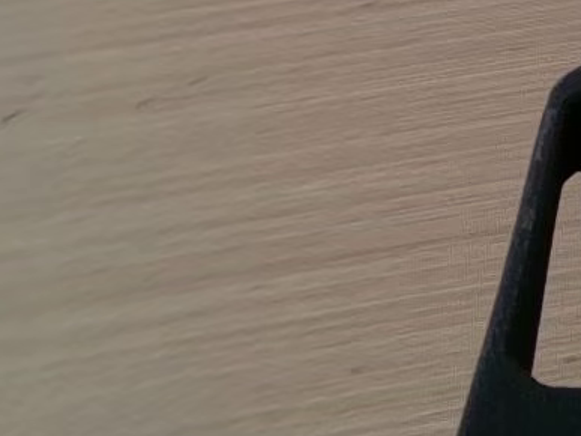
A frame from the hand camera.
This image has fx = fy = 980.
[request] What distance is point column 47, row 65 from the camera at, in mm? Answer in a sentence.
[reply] The camera sees point column 47, row 65 at a depth of 288 mm.
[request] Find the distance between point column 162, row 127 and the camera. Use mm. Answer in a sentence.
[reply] From where the picture was taken, point column 162, row 127 is about 273 mm away.
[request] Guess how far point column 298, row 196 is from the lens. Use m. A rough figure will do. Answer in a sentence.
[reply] From the viewpoint of this photo, point column 298, row 196 is 0.26 m away.
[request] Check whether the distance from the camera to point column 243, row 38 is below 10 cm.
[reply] No.
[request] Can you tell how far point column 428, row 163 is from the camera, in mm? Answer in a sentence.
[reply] The camera sees point column 428, row 163 at a depth of 251 mm.
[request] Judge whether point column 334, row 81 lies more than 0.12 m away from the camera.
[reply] Yes.
